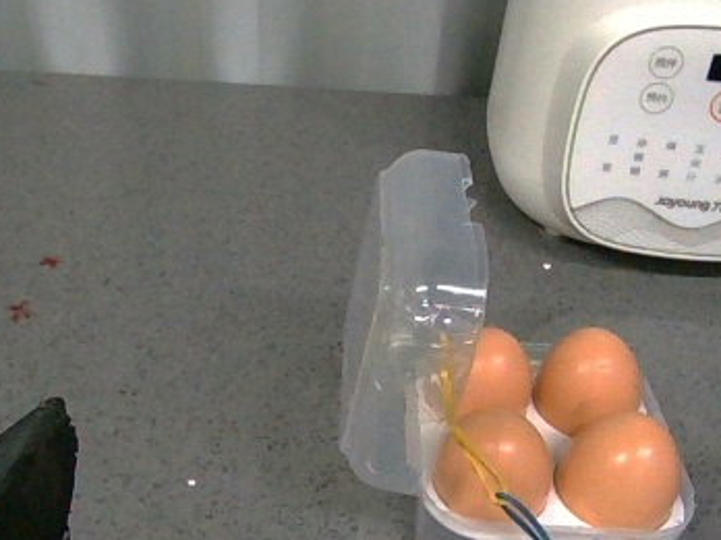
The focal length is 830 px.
A person facing toward the camera: which side of the white blender is the smooth orange-brown egg near [506, 439] on for them, right or left? -> right
From which side should air be blown at the white blender to move it toward the photo's middle, left or right? -> right
If you had to point to where the smooth orange-brown egg near [506, 439] is, would you point right or left of centre? -> right
